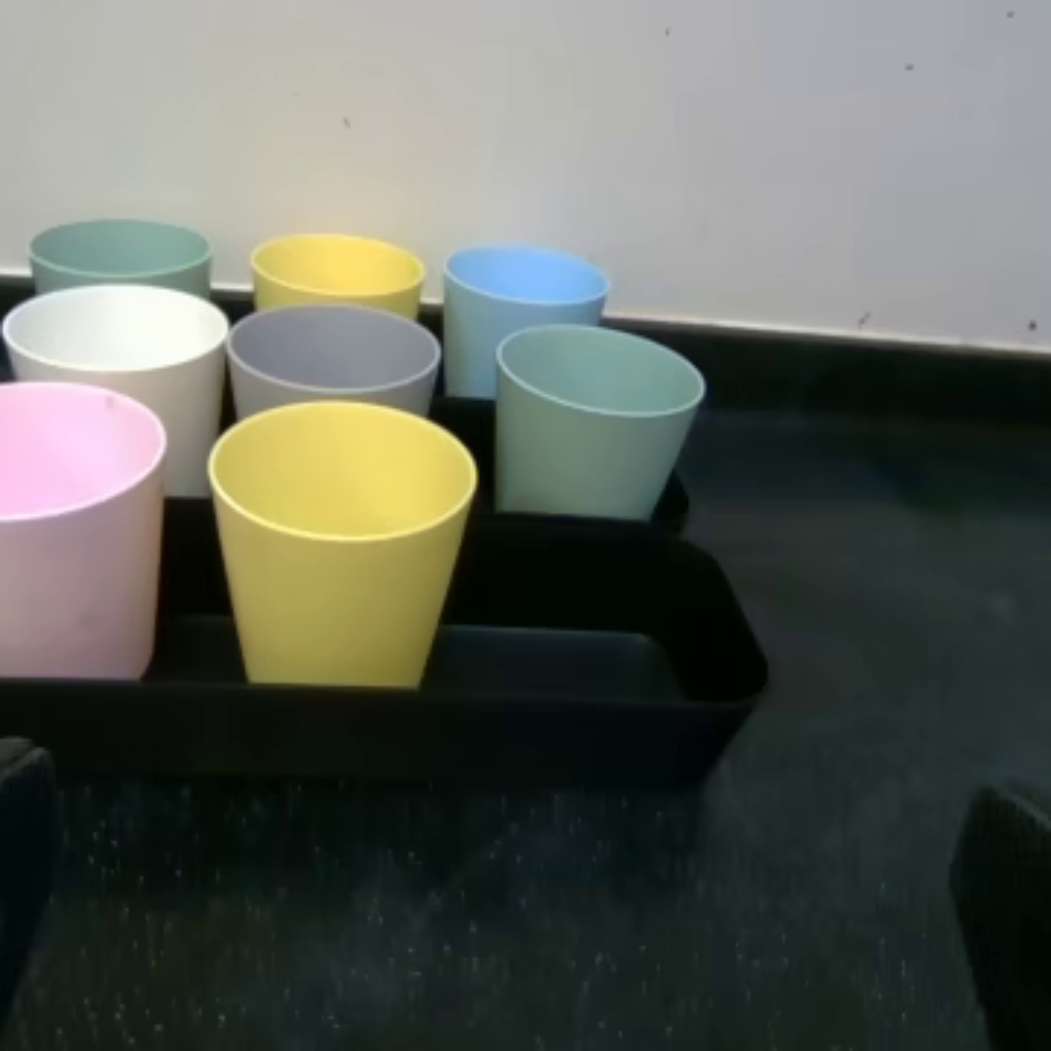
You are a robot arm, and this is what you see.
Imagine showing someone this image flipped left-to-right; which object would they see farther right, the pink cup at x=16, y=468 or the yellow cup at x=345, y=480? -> the pink cup
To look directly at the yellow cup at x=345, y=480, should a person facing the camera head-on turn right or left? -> right
